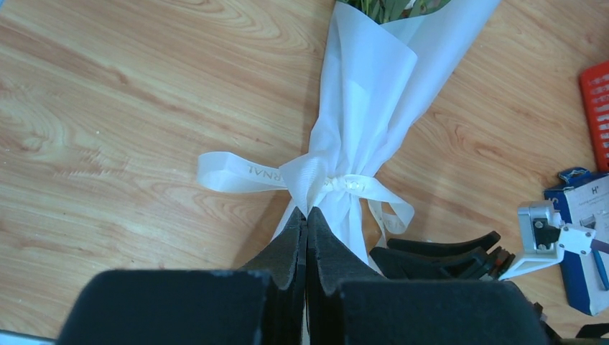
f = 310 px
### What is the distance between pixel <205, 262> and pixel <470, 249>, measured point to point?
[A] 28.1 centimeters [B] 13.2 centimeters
A

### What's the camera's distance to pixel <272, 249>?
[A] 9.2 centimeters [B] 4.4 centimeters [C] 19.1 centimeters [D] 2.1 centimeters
A

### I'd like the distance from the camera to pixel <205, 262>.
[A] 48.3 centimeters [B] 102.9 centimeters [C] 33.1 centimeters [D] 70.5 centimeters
C

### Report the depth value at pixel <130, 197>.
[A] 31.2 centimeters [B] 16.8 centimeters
A

